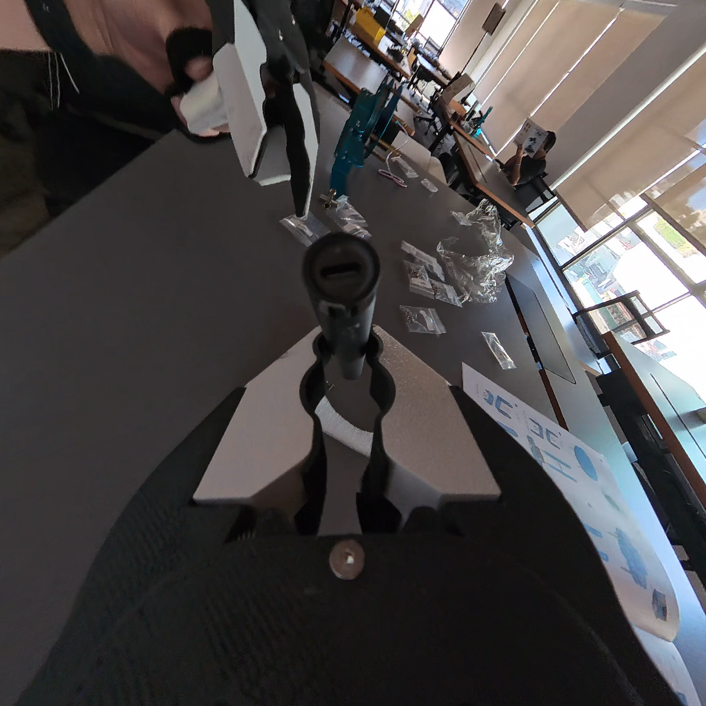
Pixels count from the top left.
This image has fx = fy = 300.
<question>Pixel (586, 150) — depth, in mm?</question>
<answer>Roughly 4033 millimetres.</answer>
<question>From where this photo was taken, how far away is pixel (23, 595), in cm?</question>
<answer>Its depth is about 11.9 centimetres.</answer>
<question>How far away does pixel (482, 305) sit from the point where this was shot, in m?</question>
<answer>Estimated at 0.499 metres.</answer>
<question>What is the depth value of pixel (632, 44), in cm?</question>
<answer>It's roughly 400.8 centimetres from the lens.</answer>
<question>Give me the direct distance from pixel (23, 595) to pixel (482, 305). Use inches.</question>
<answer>Best guess: 21.5 inches.</answer>
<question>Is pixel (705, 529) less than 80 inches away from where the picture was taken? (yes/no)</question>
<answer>Yes.</answer>
